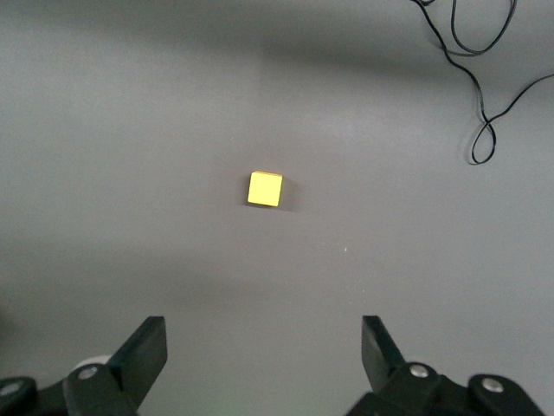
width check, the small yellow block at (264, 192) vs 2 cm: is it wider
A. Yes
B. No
A

